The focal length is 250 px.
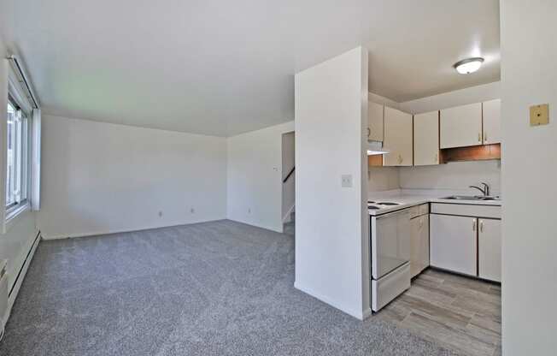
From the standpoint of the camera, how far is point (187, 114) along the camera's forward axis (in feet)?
14.6

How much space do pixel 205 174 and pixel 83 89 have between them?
3501 millimetres

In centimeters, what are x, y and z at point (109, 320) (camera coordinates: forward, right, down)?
(204, -136, 115)

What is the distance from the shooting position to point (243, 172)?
634cm

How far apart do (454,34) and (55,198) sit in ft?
20.4

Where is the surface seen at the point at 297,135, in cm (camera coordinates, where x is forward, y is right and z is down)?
(266, 20, -45)

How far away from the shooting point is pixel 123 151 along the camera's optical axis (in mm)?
5309

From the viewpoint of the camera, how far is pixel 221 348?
5.61 ft

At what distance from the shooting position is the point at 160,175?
19.0ft

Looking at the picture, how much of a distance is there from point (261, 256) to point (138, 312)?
70.9 inches

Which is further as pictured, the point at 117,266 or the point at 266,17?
the point at 117,266

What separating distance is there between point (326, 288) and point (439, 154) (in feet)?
7.76

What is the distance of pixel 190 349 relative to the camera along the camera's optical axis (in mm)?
1696

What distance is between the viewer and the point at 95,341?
1.78m

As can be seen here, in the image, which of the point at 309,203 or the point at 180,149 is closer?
the point at 309,203

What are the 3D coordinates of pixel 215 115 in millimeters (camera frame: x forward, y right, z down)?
(4555, -1132, -1117)

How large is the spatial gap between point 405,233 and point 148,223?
517cm

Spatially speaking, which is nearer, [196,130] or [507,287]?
[507,287]

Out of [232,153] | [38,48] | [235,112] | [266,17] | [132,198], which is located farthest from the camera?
[232,153]

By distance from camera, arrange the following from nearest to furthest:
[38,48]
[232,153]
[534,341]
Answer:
1. [534,341]
2. [38,48]
3. [232,153]

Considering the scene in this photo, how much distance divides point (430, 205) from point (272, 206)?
316 centimetres

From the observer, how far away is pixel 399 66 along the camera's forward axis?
8.36ft

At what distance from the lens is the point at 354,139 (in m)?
2.14
